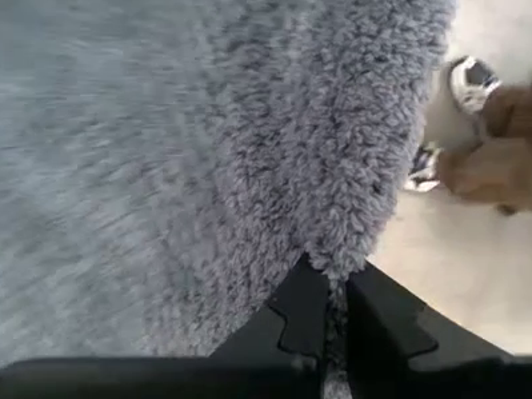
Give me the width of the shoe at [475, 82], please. around 2.7 centimetres
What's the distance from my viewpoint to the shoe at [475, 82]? around 25.3 centimetres
